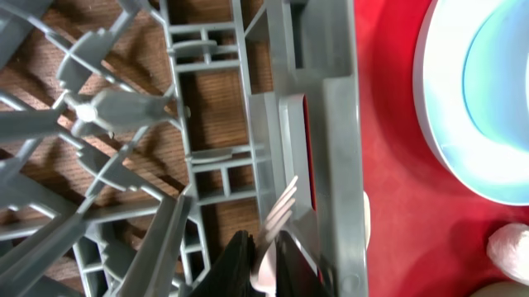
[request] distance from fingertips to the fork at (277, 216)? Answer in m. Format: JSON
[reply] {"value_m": 0.011}
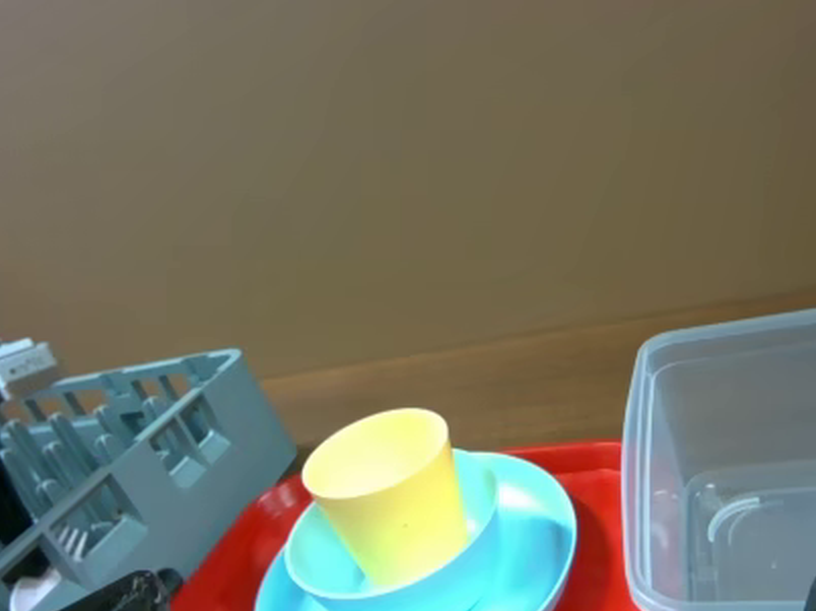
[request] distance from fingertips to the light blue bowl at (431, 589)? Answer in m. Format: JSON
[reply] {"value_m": 0.226}
